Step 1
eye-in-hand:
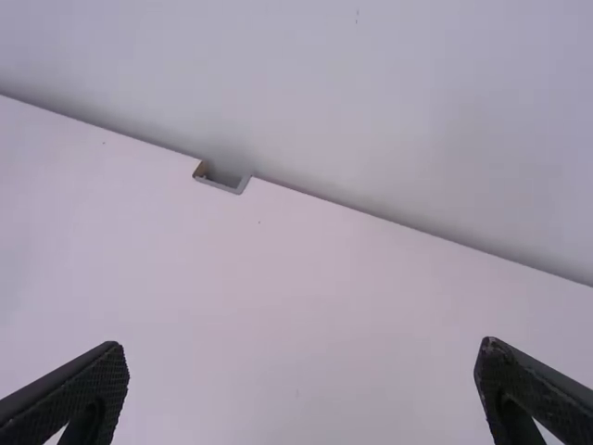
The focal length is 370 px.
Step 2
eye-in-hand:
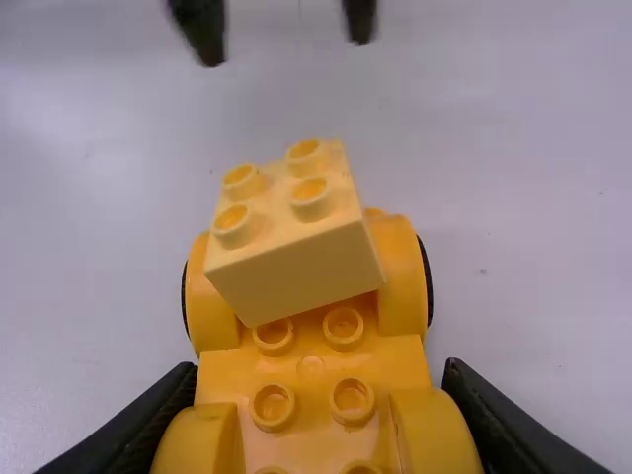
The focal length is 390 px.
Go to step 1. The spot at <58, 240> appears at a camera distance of 37 centimetres.
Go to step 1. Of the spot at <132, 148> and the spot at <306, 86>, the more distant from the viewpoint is the spot at <132, 148>.
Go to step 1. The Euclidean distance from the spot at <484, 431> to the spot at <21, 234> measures 48 centimetres.
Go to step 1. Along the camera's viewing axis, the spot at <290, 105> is 36 centimetres out.
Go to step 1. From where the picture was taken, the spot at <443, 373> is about 33 centimetres away.
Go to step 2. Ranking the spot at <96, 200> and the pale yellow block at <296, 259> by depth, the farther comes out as the spot at <96, 200>.
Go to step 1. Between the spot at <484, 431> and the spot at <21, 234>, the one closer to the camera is the spot at <484, 431>.
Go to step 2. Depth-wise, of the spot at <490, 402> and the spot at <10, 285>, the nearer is the spot at <490, 402>.
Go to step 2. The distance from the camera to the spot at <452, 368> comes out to 9 centimetres.
